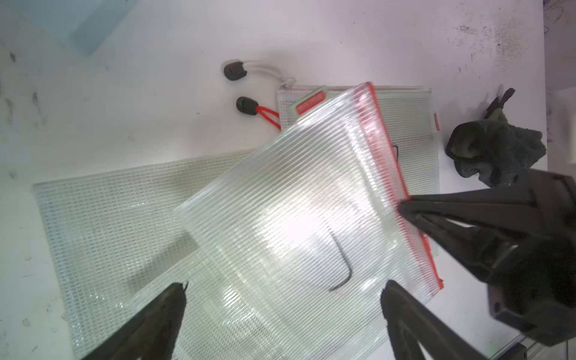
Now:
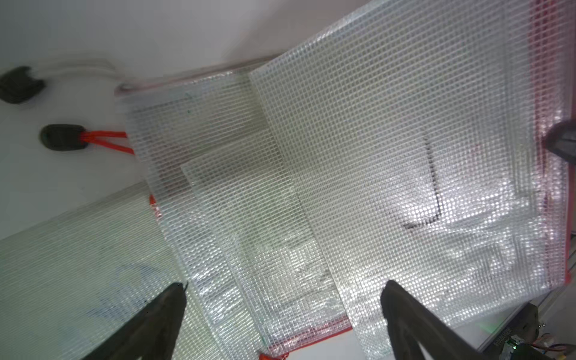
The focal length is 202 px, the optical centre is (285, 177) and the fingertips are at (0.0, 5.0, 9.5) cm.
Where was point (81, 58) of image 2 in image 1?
[267, 64]
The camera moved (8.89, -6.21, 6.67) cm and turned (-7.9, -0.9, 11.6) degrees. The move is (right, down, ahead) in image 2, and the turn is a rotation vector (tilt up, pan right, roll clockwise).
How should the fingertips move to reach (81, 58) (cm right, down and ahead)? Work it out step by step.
In image 1: (267, 64)
Lens distortion: small
With the camera's turn undone = (267, 64) rotated by (7.9, 0.9, -11.6) degrees = (241, 31)
Shift in x = 241 - 81 = 160 px
Pixels from centre = 241 - 285 = -44 px
Depth = (focal length * move right - pixels from centre * move ahead) / shift = (202 * 8.89 - (-44) * 6.67) / 160 = (1795.78 - (-293.48)) / 160 = 2089.26 / 160 = 13.1 cm
Right of the camera ~ -13.3 cm
Down from the camera ~ -7.3 cm
From the fingertips = (right, down, depth) - fingertips = (-13.3, -7.3, 13.1) - (0.0, 5.0, 9.5) = (-13.3, -12.3, 3.6) cm
Would the fingertips close on that exact spot? no
